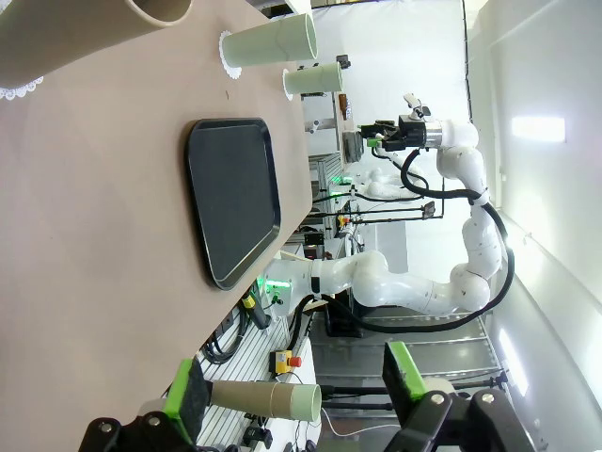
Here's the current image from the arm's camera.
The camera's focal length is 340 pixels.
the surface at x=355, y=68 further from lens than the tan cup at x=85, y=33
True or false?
True.
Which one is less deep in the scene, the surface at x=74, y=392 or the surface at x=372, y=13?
The surface at x=74, y=392.
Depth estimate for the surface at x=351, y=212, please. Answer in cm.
258.8 cm.
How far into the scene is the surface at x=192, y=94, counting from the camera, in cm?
45.3 cm.
